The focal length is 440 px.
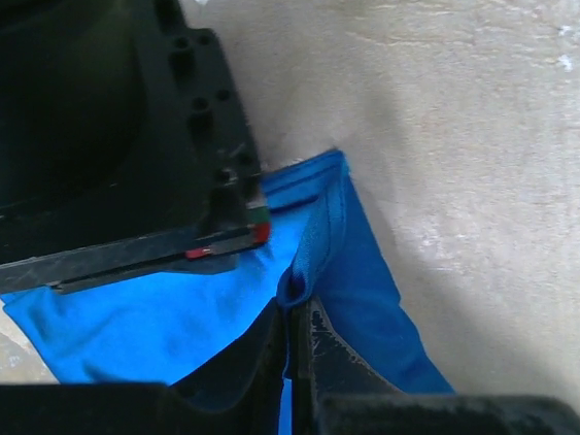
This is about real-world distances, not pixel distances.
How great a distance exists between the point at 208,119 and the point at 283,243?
0.084m

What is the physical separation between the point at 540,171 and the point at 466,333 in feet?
0.251

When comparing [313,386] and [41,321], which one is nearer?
[313,386]

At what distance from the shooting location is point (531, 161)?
0.502ft

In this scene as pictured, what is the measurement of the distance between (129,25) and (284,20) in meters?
0.085

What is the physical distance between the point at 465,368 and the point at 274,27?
0.164 meters

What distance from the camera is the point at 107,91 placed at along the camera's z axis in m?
0.079

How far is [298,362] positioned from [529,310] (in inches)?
5.09

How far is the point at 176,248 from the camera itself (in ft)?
0.313

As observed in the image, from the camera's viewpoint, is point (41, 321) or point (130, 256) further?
point (41, 321)

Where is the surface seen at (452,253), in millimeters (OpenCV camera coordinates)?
(66, 14, 174)

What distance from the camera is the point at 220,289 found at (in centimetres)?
20.3

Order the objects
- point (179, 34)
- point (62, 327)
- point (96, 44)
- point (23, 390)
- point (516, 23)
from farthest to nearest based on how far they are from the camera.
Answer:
point (62, 327) → point (516, 23) → point (179, 34) → point (96, 44) → point (23, 390)

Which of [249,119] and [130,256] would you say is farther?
[249,119]

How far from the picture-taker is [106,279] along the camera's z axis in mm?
108

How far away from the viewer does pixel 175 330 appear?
0.218 meters

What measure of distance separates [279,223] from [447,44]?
0.290 ft

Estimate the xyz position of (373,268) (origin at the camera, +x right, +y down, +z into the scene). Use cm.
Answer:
(3.5, 2.1, 18.3)

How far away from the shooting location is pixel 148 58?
0.106m

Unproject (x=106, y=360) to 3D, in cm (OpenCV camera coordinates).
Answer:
(-9.5, 7.4, 23.4)

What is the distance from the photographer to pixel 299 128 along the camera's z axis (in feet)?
0.549

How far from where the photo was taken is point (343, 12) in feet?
0.486

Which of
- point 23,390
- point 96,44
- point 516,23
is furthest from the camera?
point 516,23
